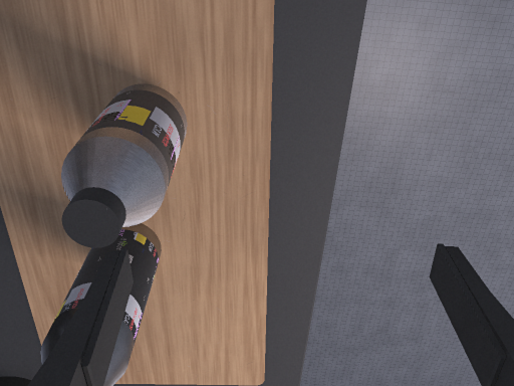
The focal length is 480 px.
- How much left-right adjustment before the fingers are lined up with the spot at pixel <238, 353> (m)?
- Left by 0.020 m
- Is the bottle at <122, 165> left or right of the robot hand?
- Left
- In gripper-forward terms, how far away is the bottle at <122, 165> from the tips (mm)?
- 147 mm
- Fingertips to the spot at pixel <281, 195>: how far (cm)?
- 29.2 cm
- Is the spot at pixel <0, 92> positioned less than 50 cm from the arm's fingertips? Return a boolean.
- True
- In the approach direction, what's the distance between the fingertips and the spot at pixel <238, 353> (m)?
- 0.249 m
